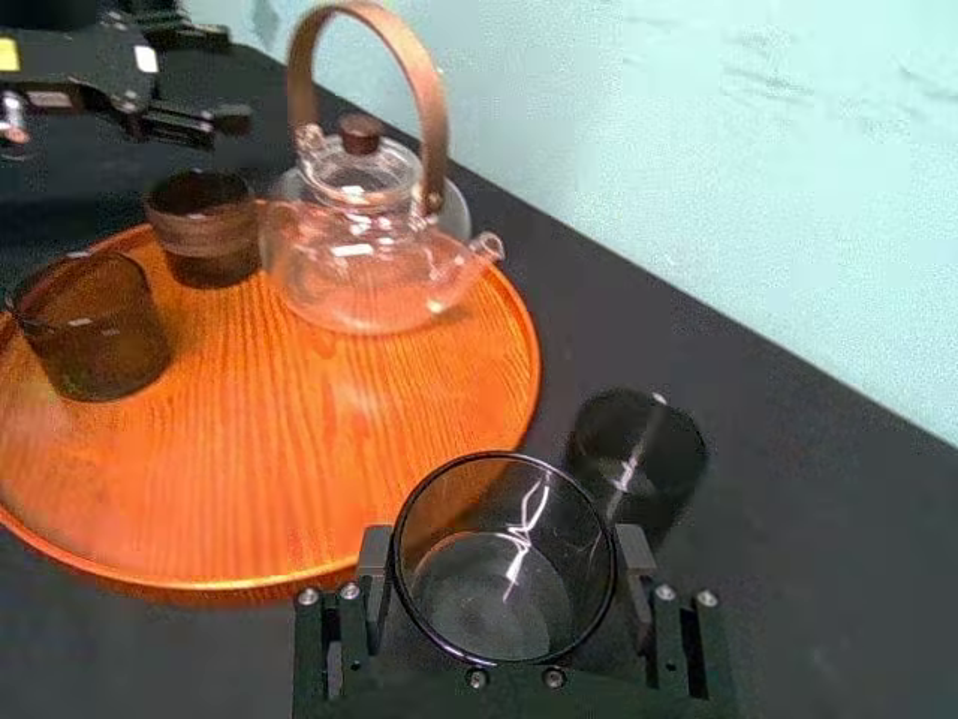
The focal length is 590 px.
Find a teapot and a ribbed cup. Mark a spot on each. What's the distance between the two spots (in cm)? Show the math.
Teapot: at (373, 247), depth ≈ 35.2 cm
Ribbed cup: at (202, 226), depth ≈ 37.8 cm
Offset across the image ≈ 11.7 cm
Depth offset = 37.8 − 35.2 = 2.6 cm
Total distance = √(offset across the image² + depth offset²) = √(11.7² + 2.6²) = 12.0 cm
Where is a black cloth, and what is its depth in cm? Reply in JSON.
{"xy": [810, 495], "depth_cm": 33.5}
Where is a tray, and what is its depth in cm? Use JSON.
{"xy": [300, 451], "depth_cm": 32.1}
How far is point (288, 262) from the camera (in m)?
0.368
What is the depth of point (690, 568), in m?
0.295
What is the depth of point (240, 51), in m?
0.802
